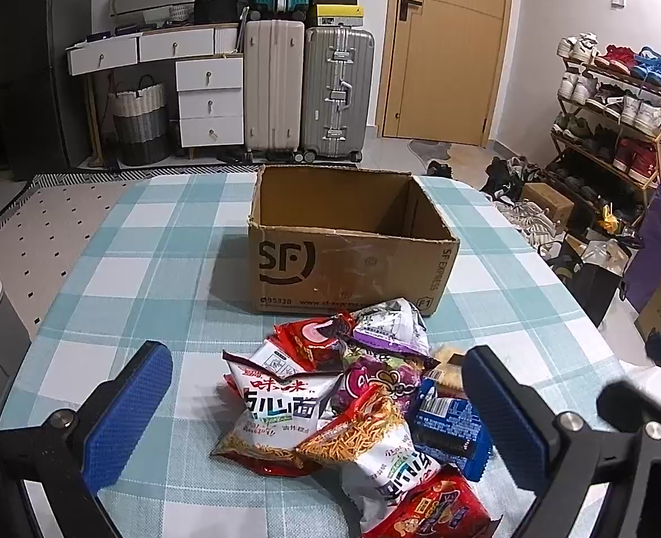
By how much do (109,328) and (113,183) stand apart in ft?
5.59

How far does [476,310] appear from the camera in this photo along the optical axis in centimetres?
40.8

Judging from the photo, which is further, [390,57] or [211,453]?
[390,57]

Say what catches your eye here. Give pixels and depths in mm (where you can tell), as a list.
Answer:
- checked tablecloth [145, 253]: 444 mm
- shoe rack [614, 117]

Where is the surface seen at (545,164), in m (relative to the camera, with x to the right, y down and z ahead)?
(1.669, -0.787, 2.247)

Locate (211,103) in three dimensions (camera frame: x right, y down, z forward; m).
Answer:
(-0.641, -0.895, 1.668)

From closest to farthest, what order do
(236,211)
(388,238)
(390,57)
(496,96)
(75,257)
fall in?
(388,238)
(236,211)
(75,257)
(390,57)
(496,96)

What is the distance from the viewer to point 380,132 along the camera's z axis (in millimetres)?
2551

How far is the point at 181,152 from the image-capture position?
190.1 cm

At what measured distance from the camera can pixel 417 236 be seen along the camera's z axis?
0.44 meters

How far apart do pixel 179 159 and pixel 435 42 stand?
2030 mm

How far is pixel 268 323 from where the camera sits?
372mm

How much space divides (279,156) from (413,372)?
1.83 meters

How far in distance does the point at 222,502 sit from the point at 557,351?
1.299ft

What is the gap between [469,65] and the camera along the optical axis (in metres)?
2.31

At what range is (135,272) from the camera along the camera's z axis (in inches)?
16.19

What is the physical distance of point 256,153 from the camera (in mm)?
1914

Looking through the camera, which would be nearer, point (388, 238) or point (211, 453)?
point (211, 453)
